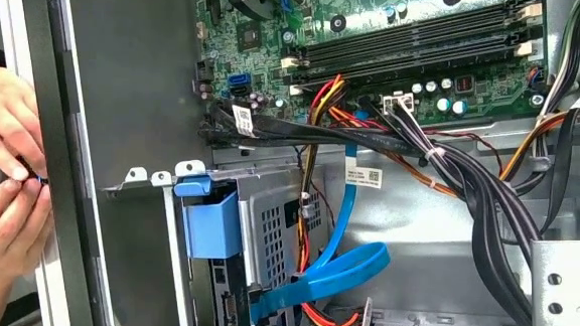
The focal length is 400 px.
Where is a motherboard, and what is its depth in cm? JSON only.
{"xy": [440, 34], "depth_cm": 25.5}
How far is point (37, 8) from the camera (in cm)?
20.1
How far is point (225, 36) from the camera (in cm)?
33.0
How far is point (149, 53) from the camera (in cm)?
27.8
